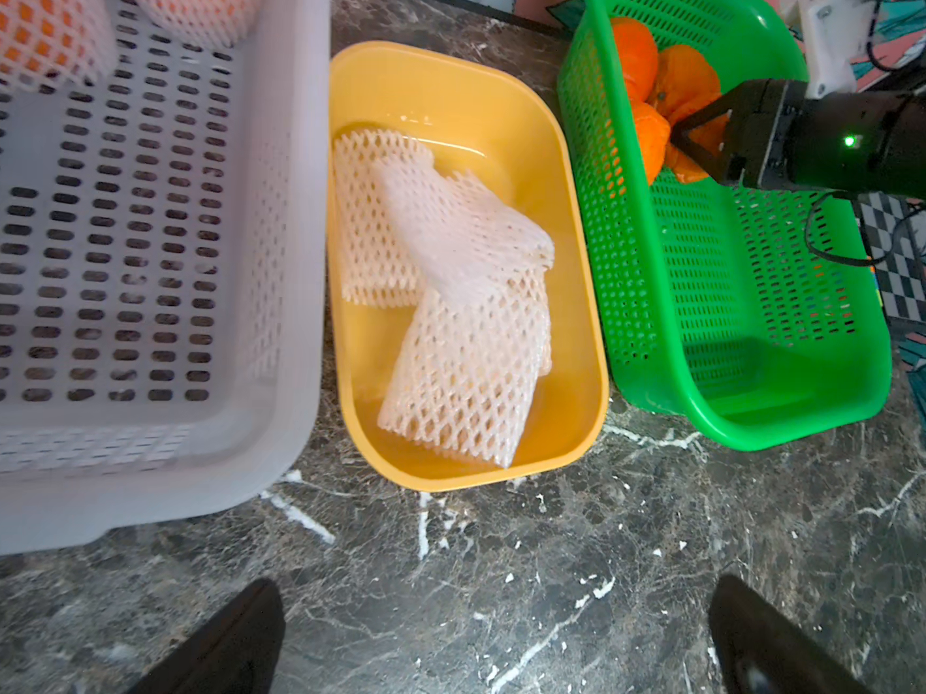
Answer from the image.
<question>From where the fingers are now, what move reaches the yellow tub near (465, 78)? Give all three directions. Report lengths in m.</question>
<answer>0.017 left, 0.107 up, 0.275 forward</answer>
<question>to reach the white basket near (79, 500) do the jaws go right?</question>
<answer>no</answer>
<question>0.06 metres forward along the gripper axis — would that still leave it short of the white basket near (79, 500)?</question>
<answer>no</answer>
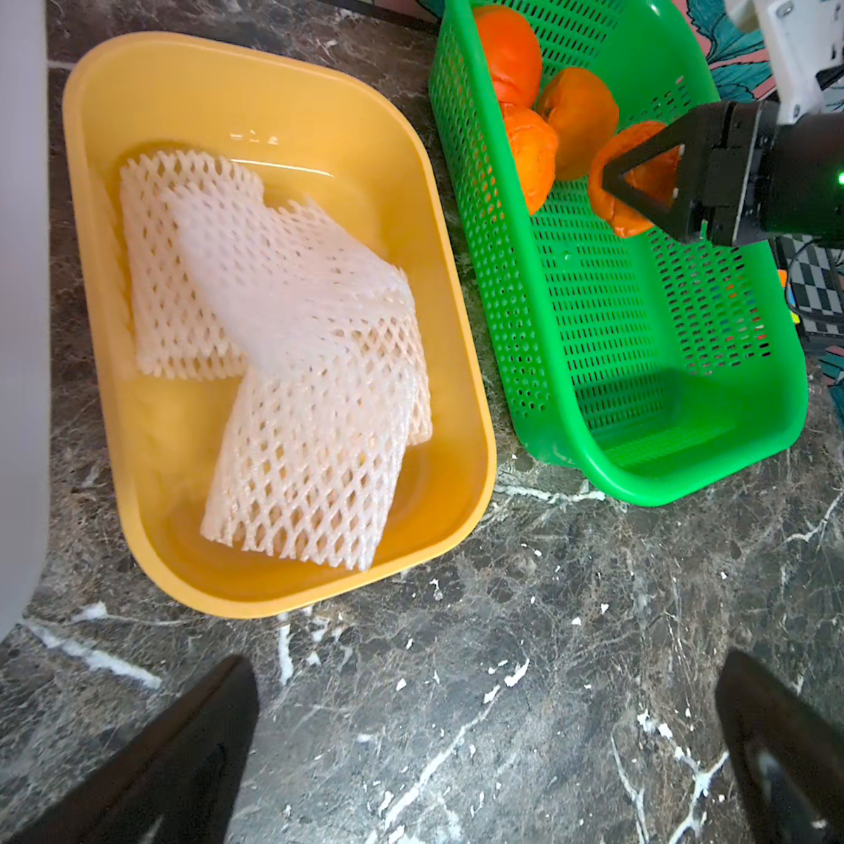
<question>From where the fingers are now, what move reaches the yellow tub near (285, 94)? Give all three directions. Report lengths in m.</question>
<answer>0.104 left, 0.114 up, 0.234 forward</answer>
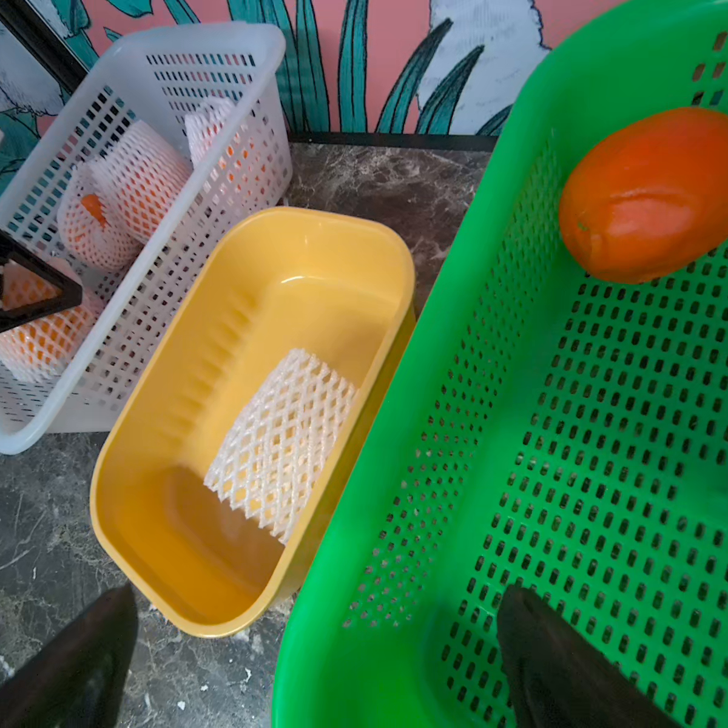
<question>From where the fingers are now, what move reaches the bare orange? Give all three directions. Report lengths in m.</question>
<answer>0.156 right, 0.074 up, 0.140 forward</answer>
